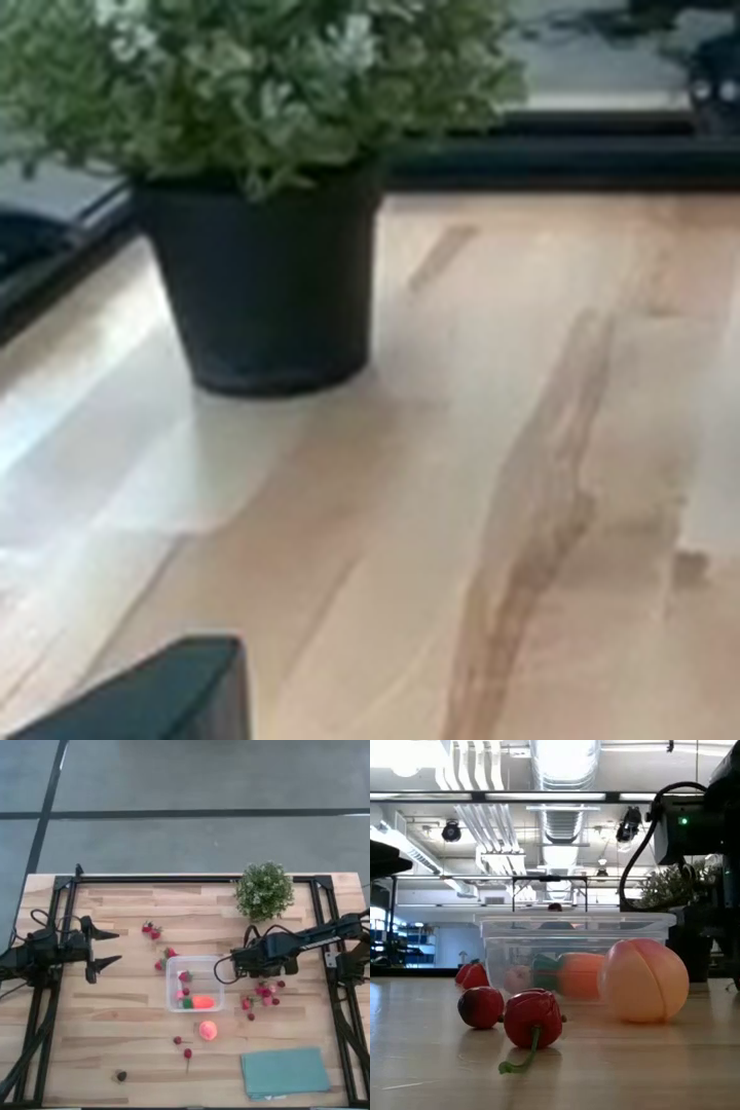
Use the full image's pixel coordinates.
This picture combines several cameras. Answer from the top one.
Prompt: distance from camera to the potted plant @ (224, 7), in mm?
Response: 478

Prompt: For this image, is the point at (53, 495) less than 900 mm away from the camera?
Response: Yes.

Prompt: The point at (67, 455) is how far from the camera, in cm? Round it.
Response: 53

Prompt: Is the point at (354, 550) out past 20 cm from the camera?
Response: Yes.

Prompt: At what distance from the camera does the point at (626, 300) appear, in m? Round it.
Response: 0.60

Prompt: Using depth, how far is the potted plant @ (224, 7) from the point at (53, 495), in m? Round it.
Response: 0.15

